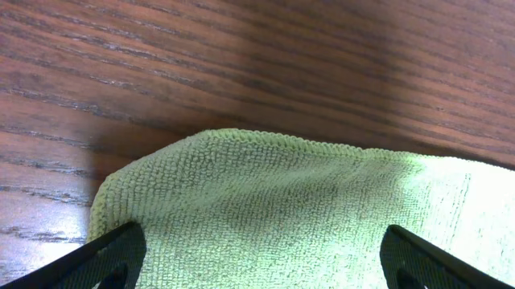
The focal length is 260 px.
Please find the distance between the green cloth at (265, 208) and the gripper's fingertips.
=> About 0.015 m from the green cloth at (265, 208).
